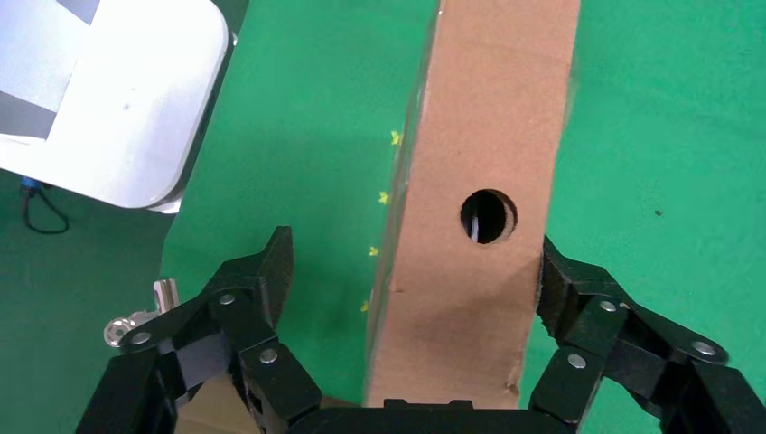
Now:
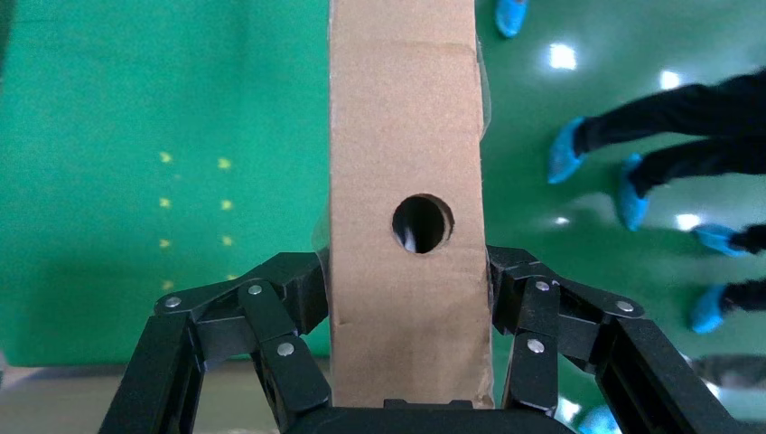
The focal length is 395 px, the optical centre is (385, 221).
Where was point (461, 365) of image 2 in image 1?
moved
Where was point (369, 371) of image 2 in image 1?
moved
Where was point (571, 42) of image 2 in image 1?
out of view
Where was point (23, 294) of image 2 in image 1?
[212, 273]
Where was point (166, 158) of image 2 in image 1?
[390, 138]
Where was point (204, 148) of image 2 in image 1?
hidden
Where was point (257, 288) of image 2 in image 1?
on the gripper
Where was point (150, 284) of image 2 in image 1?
[341, 296]
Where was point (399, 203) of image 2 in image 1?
moved
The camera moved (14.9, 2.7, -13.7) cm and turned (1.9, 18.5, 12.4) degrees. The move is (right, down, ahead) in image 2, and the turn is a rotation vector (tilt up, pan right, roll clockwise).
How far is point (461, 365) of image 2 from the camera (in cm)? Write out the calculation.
Match in image 1: it moved, so can't triangulate
Estimated depth ≈ 12.3 cm
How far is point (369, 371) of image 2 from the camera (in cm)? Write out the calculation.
Match in image 1: it moved, so can't triangulate
Estimated depth ≈ 11.9 cm
